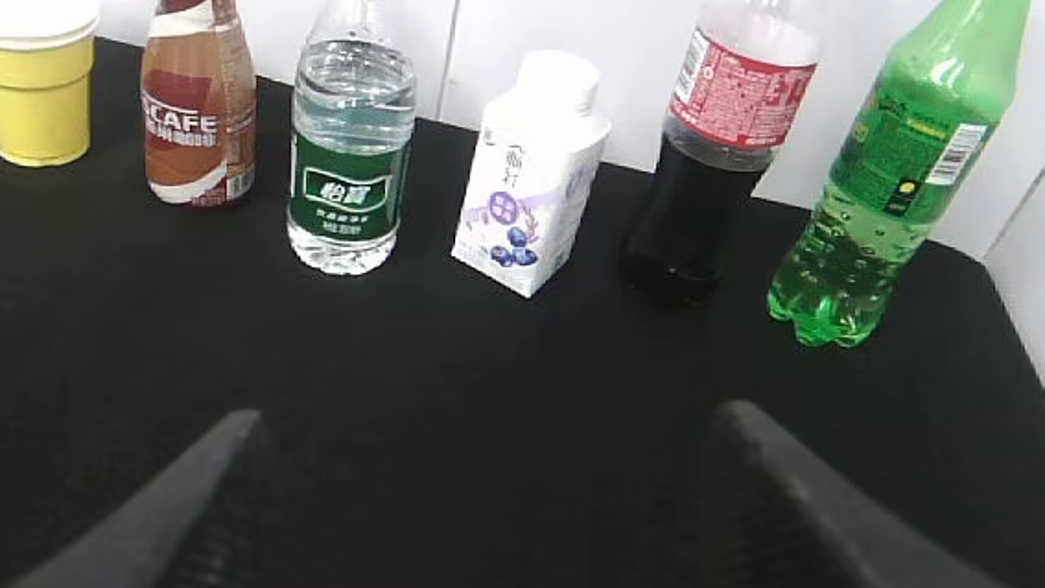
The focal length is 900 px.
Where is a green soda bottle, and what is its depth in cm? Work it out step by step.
Position in the image: (891, 141)
Endpoints: (871, 92), (977, 156)
Span in pixels = √((977 − 871)² + (156 − 92)²) = 124 px
Physical span ≈ 5.7 cm
Depth = focal length × physical span / span in pixels = 900 × 5.7 / 124 = 41.4 cm
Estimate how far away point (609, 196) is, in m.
0.590
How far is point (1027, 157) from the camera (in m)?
0.591
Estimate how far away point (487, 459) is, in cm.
39.7
